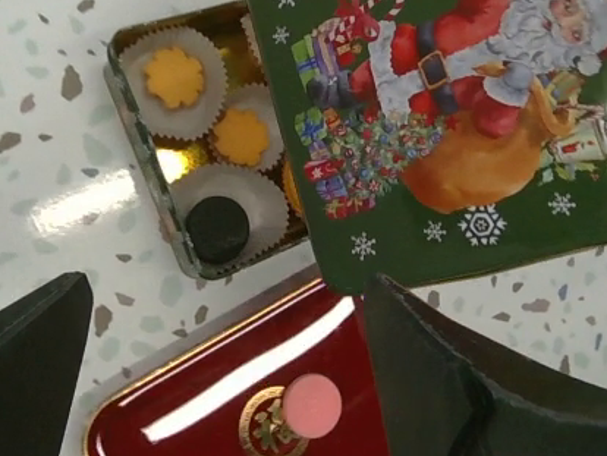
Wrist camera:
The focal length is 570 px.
Which direction and how far sideways to align the fingertips with the orange cookie at pixel <173, 74> in metres?
Left by 0.047 m
For the next grasp on the pink disc, shift left or shift right?
Right
Tell me how much farther the gripper must advance to line up with the orange cookie at pixel <173, 74>. Answer in metres.
Roughly 0.246 m
How far does the hand need to go straight ahead to be even with the pink disc in metres?
Roughly 0.081 m
